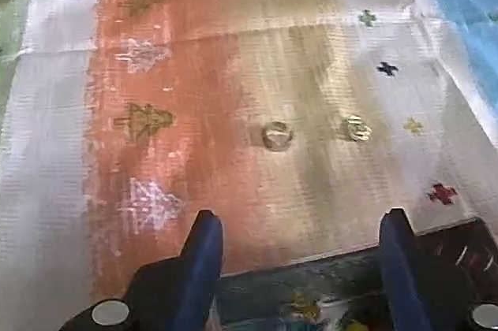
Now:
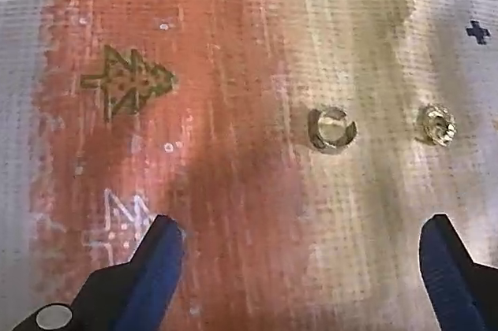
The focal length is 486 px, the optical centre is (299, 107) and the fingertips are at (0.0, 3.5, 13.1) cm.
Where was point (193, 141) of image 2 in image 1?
[188, 150]
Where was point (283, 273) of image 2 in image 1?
[248, 222]
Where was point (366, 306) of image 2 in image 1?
[311, 242]
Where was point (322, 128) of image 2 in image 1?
[272, 137]
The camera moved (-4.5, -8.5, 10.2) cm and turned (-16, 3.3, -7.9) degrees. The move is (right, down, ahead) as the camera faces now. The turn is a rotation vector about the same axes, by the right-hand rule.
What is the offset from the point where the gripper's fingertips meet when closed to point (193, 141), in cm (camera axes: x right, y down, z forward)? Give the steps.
Same point in image 1: (188, 150)
Lens distortion: small
Corrected for the turn = (188, 150) rotated by (16, -3.3, 7.9) degrees = (160, -5)
Parallax in y = -5 - 141 = -146 px
Pixels from centre = -5 - 107 = -112 px
Depth = (focal length × move down - pixels from centre × move ahead) / parallax = (486 × (-8.5) - (-112) × 10.2) / (-146) = (-4131 - (-1142.4)) / (-146) = -2988.6 / (-146) = 20.5 cm
Right of the camera = (x - centre x) × depth / focal length = (193 - 299) × 20.5 / 486 = -4.5 cm
Down from the camera = (y - centre y) × depth / focal length = (141 - 107) × 20.5 / 486 = 1.4 cm
Offset = (right, down, depth) - fingertips = (-4.5, 1.4, 20.5) - (0.0, 3.5, 13.1) = (-4.5, -2.1, 7.4) cm
Is that point where the fingertips would close? no
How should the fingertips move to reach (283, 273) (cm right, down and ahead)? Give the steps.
Same point in image 1: (248, 222)
Lens distortion: small
Corrected for the turn = (248, 222) rotated by (16, -3.3, 7.9) degrees = (215, 75)
Parallax in y = 75 - 273 = -198 px
Pixels from centre = 75 - 107 = -32 px
Depth = (focal length × move down - pixels from centre × move ahead) / parallax = (486 × (-8.5) - (-32) × 10.2) / (-198) = (-4131 - (-326.4)) / (-198) = -3804.6 / (-198) = 19.2 cm
Right of the camera ≈ -0.7 cm
Down from the camera ≈ 6.9 cm
Offset = (right, down, depth) - fingertips = (-0.7, 6.9, 19.2) - (0.0, 3.5, 13.1) = (-0.7, 3.4, 6.1) cm
Is that point where the fingertips would close? no
